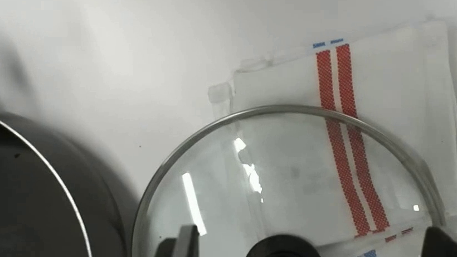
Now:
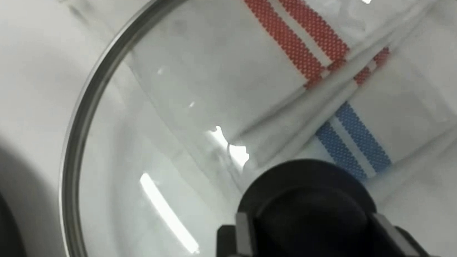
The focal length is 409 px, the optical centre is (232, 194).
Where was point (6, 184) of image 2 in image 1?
[114, 212]
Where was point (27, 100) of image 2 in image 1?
[154, 161]
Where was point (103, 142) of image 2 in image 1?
[198, 210]
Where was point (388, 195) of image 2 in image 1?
out of view
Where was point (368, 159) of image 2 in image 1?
out of view
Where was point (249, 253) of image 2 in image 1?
on the gripper
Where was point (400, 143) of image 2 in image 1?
out of view
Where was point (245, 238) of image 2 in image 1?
on the gripper
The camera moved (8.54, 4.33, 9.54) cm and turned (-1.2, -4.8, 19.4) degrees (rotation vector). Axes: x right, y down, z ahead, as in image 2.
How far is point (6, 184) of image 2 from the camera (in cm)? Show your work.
In image 1: (114, 212)
Lens distortion: small
Corrected for the turn = (114, 212) rotated by (1.2, 4.8, -19.4) degrees = (161, 235)
Disparity in x = 161 - 6 = 155 px
Pixels from centre = 161 - 232 = -71 px
Depth = (focal length * move right - pixels from centre * move ahead) / disparity = (409 * 8.54 - (-71) * 9.54) / 155 = (3492.86 - (-677.34)) / 155 = 4170.2 / 155 = 26.9 cm
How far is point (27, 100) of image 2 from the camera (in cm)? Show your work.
In image 1: (154, 161)
Lens distortion: small
Corrected for the turn = (154, 161) rotated by (1.2, 4.8, -19.4) degrees = (180, 175)
Disparity in x = 180 - 27 = 153 px
Pixels from centre = 180 - 232 = -52 px
Depth = (focal length * move right - pixels from centre * move ahead) / disparity = (409 * 8.54 - (-52) * 9.54) / 153 = (3492.86 - (-496.08)) / 153 = 3988.94 / 153 = 26.1 cm
